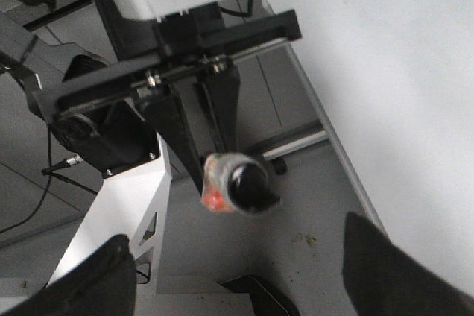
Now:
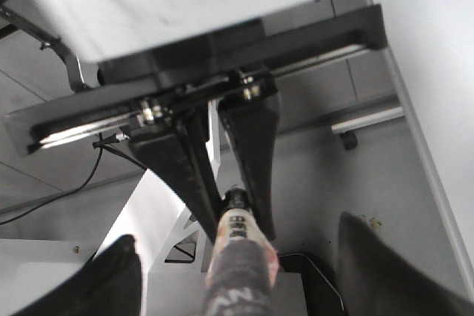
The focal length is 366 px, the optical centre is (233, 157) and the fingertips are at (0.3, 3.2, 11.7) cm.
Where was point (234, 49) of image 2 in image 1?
[209, 35]
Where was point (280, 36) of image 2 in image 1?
[235, 28]
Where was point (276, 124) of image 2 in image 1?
[238, 90]
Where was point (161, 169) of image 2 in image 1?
[160, 124]
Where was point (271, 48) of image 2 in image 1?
[231, 35]
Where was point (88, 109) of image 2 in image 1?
[104, 83]
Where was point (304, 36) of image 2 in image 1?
[250, 28]
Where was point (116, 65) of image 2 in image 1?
[128, 45]
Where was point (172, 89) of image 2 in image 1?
[167, 63]
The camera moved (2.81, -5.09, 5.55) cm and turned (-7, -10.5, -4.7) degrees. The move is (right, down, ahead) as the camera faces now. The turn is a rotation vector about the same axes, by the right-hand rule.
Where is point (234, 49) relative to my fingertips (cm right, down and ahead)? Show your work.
In image 1: (209, 35)
Lens distortion: small
Corrected for the turn = (209, 35) rotated by (7, 10.5, 4.7) degrees = (289, -17)
Parallax in y = -17 - 49 = -66 px
Pixels from centre = -17 - 157 = -174 px
Depth = (focal length × move down - pixels from centre × move ahead) / parallax = (366 × (-5.09) - (-174) × 5.55) / (-66) = (-1862.94 - (-965.7)) / (-66) = -897.24 / (-66) = 13.6 cm
Right of the camera = (x - centre x) × depth / focal length = (234 - 233) × 13.6 / 366 = 0.0 cm
Down from the camera = (y - centre y) × depth / focal length = (49 - 157) × 13.6 / 366 = -4.0 cm
From the fingertips = (right, down, depth) - fingertips = (0.0, -4.0, 13.6) - (0.3, 3.2, 11.7) = (-0.3, -7.2, 1.9) cm
Between the fingers? no
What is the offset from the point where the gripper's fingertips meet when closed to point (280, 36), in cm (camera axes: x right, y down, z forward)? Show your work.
In image 1: (235, 28)
Lens distortion: small
Corrected for the turn = (235, 28) rotated by (7, 10.5, 4.7) degrees = (318, -25)
Parallax in y = -25 - 36 = -61 px
Pixels from centre = -25 - 157 = -182 px
Depth = (focal length × move down - pixels from centre × move ahead) / parallax = (366 × (-5.09) - (-182) × 5.55) / (-61) = (-1862.94 - (-1010.1)) / (-61) = -852.84 / (-61) = 14.0 cm
Right of the camera = (x - centre x) × depth / focal length = (280 - 233) × 14.0 / 366 = 1.8 cm
Down from the camera = (y - centre y) × depth / focal length = (36 - 157) × 14.0 / 366 = -4.6 cm
From the fingertips = (right, down, depth) - fingertips = (1.8, -4.6, 14.0) - (0.3, 3.2, 11.7) = (1.5, -7.8, 2.3) cm
Between the fingers? no
